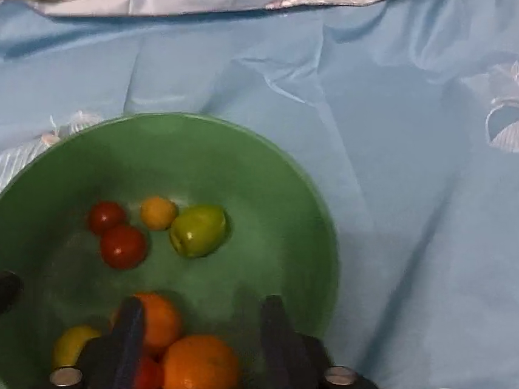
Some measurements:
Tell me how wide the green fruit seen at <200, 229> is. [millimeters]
42
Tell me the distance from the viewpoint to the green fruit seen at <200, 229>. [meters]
0.247
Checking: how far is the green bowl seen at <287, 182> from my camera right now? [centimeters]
21.9
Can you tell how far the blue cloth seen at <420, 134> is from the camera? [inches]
13.5
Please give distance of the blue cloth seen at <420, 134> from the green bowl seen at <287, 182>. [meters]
0.226
